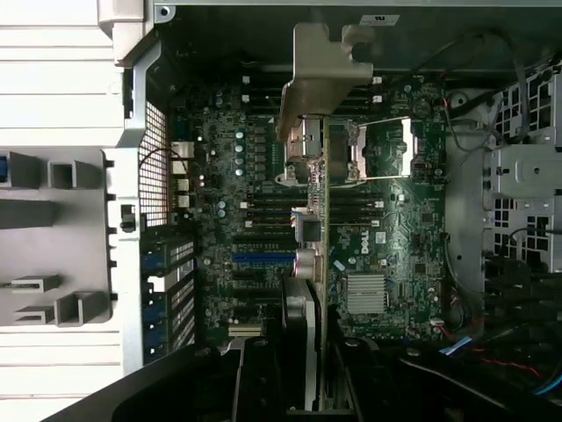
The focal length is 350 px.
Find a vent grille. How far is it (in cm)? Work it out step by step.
Position in the image: (153, 173)
Edge pixels: (153, 105), (153, 226)
Size in pixels = 226 - 105 = 121 px
Real size ≈ 11.2 cm
Distance from the camera = focal length · real size / size in pixels = 350 · 11.2 / 121 = 32.4 cm
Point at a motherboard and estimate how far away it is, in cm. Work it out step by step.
Position in the image: (244, 193)
Edge pixels: (188, 216), (444, 208)
Size in pixels = √((444 - 188)² + (216 - 208)²) = 256 px
Real size ≈ 29.2 cm
Distance from the camera = focal length · real size / size in pixels = 350 · 29.2 / 256 = 39.9 cm
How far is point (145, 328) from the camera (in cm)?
27.9
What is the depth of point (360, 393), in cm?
7.9
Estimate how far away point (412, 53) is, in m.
0.345
